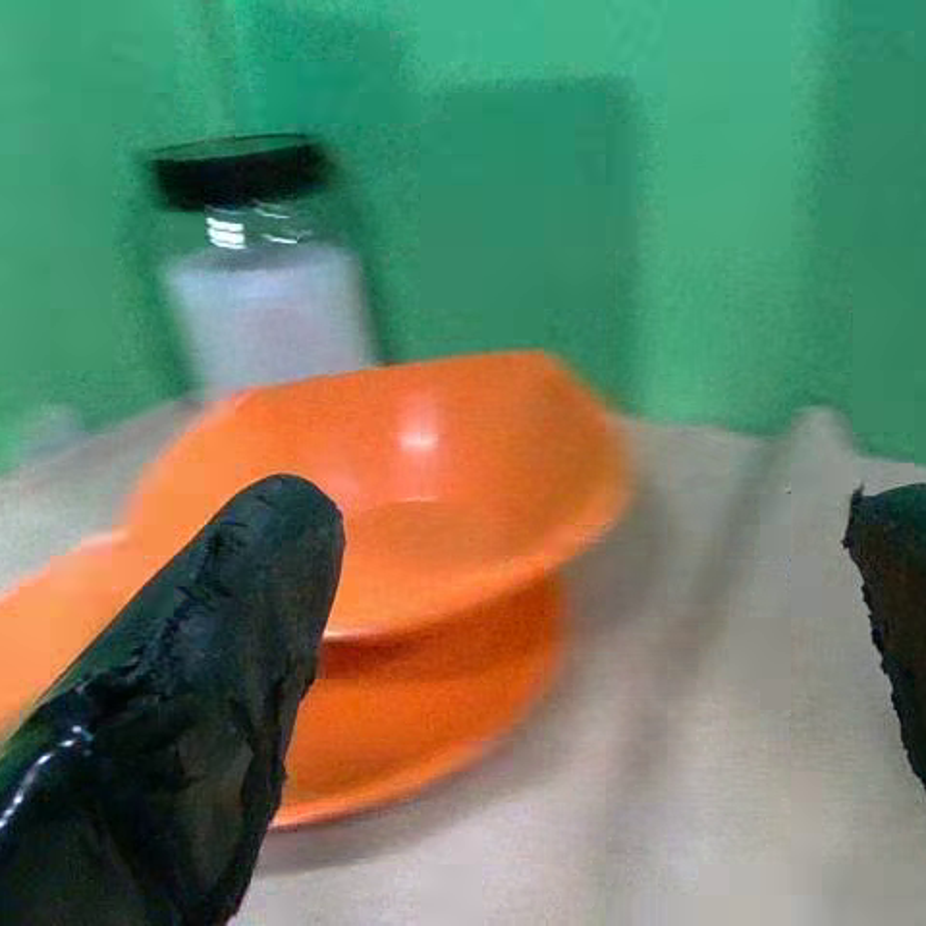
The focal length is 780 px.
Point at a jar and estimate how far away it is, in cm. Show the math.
Location: (263, 284)
Edge pixels: (162, 279), (339, 243)
Size in the image = sqrt((339 - 162)^2 + (279 - 243)^2) = 181 px
True size ≈ 10.3 cm
Distance = focal length * true size / size in the image = 780 * 10.3 / 181 = 44.4 cm
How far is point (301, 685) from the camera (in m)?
0.084
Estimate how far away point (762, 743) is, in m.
0.243
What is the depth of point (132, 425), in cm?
47.9
